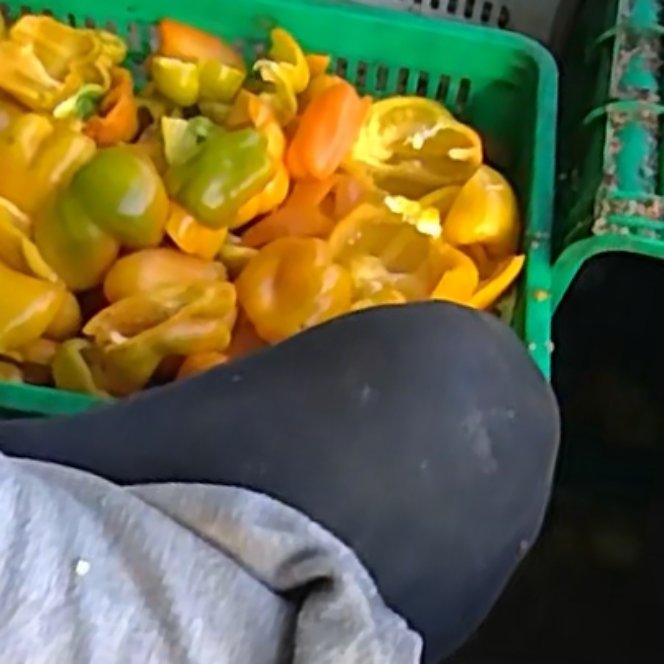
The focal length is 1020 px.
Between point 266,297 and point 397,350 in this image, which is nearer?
point 397,350

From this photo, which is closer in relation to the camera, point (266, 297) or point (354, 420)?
point (354, 420)

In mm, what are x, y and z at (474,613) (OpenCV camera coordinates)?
(59, 115, 429)

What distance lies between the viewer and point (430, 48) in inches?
29.90

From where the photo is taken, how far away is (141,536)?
1.200ft

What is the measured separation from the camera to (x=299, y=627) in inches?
13.56

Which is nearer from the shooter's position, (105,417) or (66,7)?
(105,417)

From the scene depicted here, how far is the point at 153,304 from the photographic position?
0.628m

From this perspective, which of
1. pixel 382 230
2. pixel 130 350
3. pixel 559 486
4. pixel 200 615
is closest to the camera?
pixel 200 615

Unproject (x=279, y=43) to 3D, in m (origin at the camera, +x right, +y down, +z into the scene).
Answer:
(-0.038, -0.207, 0.721)

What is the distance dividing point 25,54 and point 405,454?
0.480 metres

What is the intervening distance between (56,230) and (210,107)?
168mm

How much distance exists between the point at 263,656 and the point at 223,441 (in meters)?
0.083

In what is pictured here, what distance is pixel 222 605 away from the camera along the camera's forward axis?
354 mm

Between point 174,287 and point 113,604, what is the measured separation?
0.314 meters

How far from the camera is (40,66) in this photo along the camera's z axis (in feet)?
2.379

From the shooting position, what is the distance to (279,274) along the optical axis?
2.064 feet

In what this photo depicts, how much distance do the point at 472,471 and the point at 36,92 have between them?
0.457 metres

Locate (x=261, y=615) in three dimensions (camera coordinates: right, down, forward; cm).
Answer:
(-2.2, 9.3, 35.4)

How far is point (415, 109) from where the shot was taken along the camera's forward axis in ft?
2.353

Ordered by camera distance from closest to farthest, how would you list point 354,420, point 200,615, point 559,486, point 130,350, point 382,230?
point 200,615, point 354,420, point 130,350, point 382,230, point 559,486

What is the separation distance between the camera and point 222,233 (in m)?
0.670
